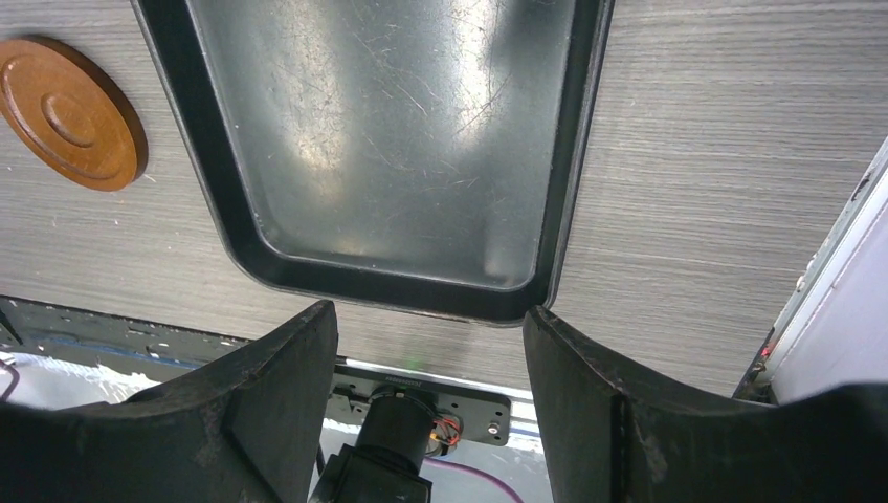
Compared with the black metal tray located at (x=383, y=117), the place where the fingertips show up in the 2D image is lower.
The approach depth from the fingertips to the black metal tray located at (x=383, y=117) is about 152 millimeters.
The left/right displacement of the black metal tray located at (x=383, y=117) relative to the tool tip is 29 millimeters left.
